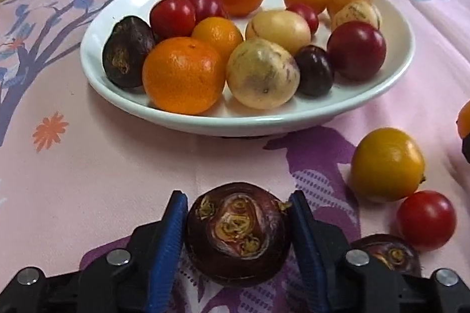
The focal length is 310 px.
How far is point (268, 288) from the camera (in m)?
0.12
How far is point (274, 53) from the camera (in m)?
0.16
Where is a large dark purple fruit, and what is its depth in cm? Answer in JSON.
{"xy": [237, 226], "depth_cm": 10.7}
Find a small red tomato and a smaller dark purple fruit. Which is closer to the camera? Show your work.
Small red tomato: pixel (426, 215), depth: about 11.3 cm
Smaller dark purple fruit: pixel (312, 59), depth: about 17.6 cm
Compare the depths: 11.3 < 17.6
Answer: small red tomato
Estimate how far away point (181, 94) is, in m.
0.16
